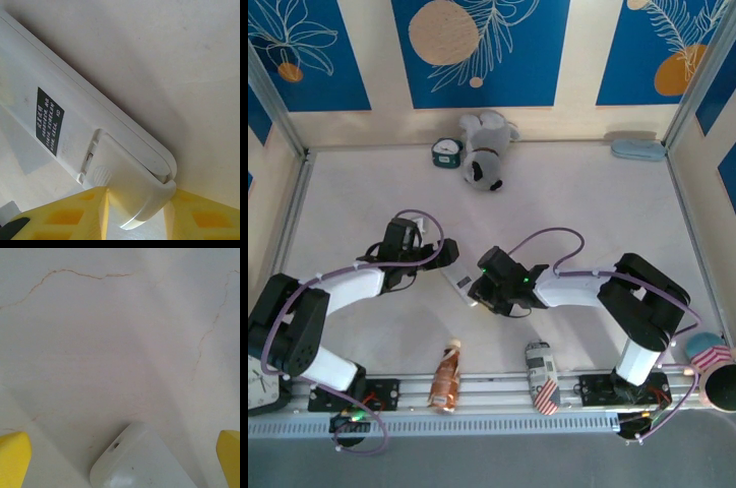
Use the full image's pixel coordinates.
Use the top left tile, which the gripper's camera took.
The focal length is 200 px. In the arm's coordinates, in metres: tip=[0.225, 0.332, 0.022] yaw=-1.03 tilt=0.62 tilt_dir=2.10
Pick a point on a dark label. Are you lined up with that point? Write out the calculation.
Dark label: at (49, 121)
Going straight down, the gripper lands at: (137, 196)
Offset right in the picture ≈ -0.043 m
Offset up in the picture ≈ 0.032 m
Picture right, in the arm's axes = (cos(yaw), sin(yaw)) = (cos(-1.03), sin(-1.03)) = (0.515, -0.857)
Picture up, in the arm's axes = (-sin(yaw), cos(yaw)) = (0.857, 0.515)
Move = offset right × picture right + offset up × picture up = -0.043 × (0.515, -0.857) + 0.032 × (0.857, 0.515) = (0.005, 0.053) m
Target = tip + move = (0.225, 0.332) + (0.005, 0.053) = (0.230, 0.385) m
Length of the move = √(0.005² + 0.053²) = 0.053 m
Lined up (within 0.02 m)? 0.053 ≥ 0.02, so no
